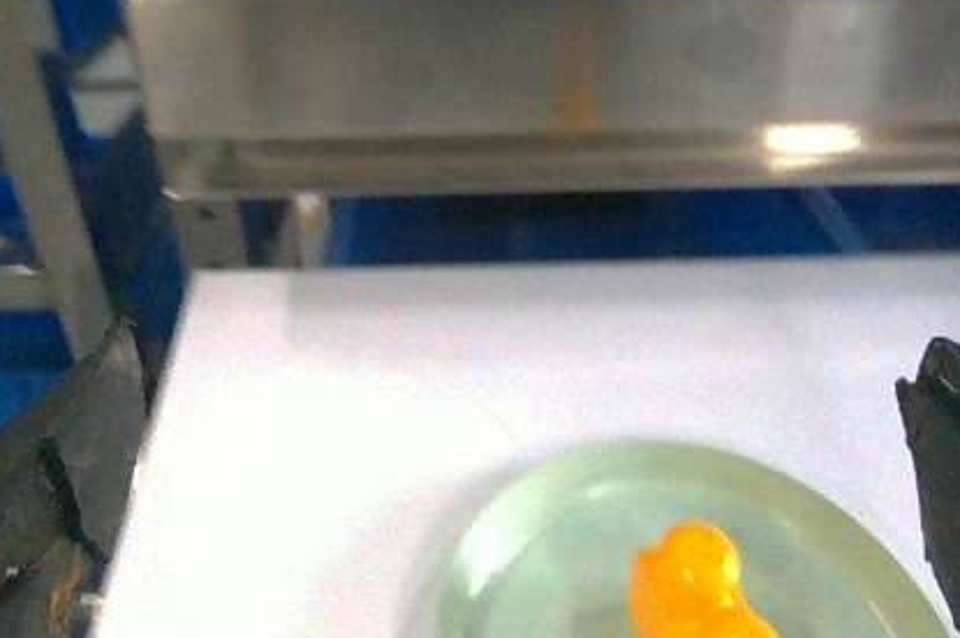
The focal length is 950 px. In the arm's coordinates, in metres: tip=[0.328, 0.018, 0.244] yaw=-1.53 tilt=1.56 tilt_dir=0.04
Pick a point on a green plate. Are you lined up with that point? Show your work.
Green plate: pixel (535, 620)
Where the gripper would land, going straight down: below the picture
Offset right in the picture ≈ 0.016 m
Offset up in the picture ≈ 0.138 m
Picture right, in the arm's axes = (cos(yaw), sin(yaw)) = (cos(-1.53), sin(-1.53)) = (0.041, -0.999)
Picture up, in the arm's axes = (-sin(yaw), cos(yaw)) = (0.999, 0.041)
Move = offset right * picture right + offset up * picture up = 0.016 * (0.041, -0.999) + 0.138 * (0.999, 0.041) = (0.139, -0.010) m
Goal = tip + move = (0.328, 0.018) + (0.139, -0.010) = (0.467, 0.008) m
Distance to move = sqrt(0.139^2 + (-0.010)^2) = 0.139 m
Lined up (within 0.02 m)? 0.139 >= 0.02, so no
